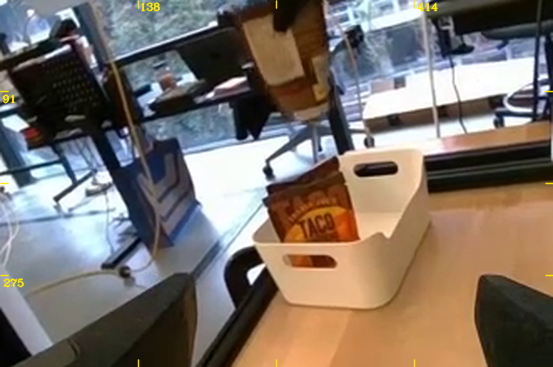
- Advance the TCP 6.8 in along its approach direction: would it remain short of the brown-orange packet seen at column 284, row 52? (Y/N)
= Y
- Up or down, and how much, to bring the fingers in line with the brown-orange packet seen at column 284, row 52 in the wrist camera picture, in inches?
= 0.8 up
